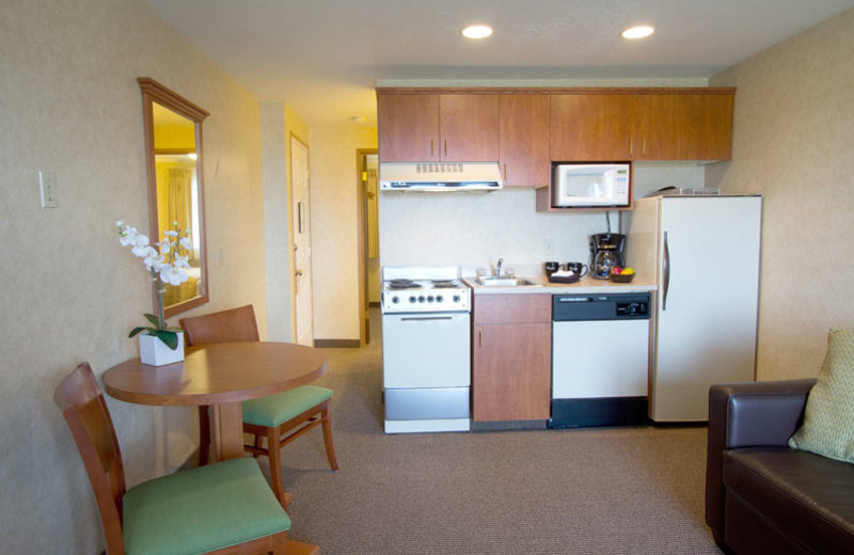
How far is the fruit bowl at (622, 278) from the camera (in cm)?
348.4
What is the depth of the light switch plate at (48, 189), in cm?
178.5
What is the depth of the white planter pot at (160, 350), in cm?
211.7
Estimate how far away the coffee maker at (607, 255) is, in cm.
379.1
